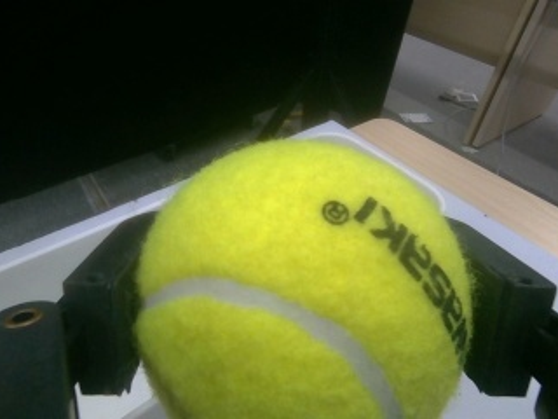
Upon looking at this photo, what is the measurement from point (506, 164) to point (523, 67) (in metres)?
0.375

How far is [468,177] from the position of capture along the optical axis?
0.430 metres

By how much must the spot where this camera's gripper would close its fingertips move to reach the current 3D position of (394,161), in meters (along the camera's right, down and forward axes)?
(0.120, -0.057, 0.296)

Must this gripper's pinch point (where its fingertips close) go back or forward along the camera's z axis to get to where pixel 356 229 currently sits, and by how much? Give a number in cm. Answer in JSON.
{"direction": "back", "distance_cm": 6.2}

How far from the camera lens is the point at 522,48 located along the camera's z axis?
1.352 m

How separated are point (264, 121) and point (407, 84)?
940 mm

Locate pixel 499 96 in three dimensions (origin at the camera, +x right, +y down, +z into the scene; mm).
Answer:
(829, -424, 1472)

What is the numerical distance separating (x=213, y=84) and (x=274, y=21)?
0.898 feet

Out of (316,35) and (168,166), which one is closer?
(316,35)

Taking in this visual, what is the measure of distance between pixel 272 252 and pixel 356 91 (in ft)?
4.594

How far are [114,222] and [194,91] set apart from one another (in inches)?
43.80

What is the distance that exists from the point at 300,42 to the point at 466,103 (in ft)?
3.385

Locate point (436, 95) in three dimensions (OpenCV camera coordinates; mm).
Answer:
(800, -582, 1975)

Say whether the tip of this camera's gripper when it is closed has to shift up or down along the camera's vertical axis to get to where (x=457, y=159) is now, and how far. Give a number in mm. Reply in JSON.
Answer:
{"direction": "up", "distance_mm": 64}

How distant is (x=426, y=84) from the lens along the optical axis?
2062 mm

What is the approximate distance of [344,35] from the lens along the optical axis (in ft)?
4.053

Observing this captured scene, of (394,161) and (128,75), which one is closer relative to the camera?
(394,161)

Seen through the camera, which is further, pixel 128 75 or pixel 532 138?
pixel 532 138

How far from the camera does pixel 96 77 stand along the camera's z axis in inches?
39.09

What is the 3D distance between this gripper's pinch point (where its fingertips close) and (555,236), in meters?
0.365

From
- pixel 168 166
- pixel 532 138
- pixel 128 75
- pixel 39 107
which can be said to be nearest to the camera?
pixel 39 107

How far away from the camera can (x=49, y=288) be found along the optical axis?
0.178 meters

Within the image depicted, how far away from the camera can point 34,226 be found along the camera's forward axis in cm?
112.9

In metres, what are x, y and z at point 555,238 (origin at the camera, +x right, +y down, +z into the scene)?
(0.257, 0.027, 0.368)

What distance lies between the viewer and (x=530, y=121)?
1.824 m

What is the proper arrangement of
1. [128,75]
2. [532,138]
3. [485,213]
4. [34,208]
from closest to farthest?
[485,213], [128,75], [34,208], [532,138]

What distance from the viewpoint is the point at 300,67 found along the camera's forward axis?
1374 mm
